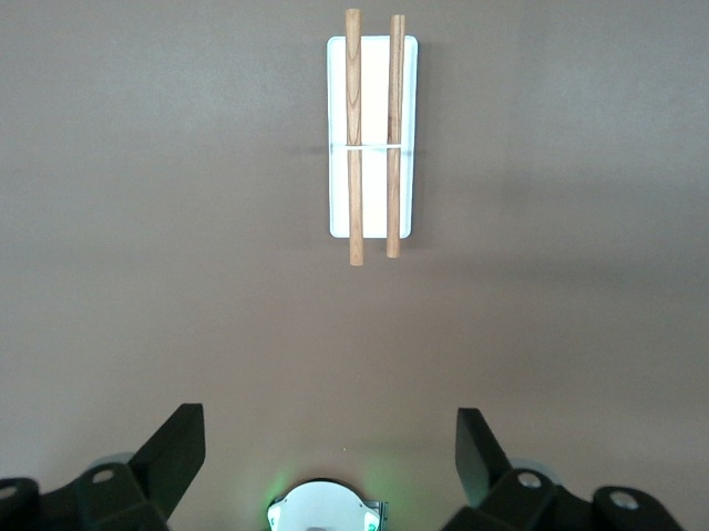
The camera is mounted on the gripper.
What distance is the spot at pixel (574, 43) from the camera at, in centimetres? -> roughly 49.6 cm
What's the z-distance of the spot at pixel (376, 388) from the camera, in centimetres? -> roughly 64.8 cm
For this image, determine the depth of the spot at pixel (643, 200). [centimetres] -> roughly 54.6 cm
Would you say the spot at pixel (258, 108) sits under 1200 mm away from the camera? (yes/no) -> yes
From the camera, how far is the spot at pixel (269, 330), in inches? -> roughly 24.6 in
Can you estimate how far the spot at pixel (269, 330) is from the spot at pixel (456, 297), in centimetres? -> roughly 27.2 cm
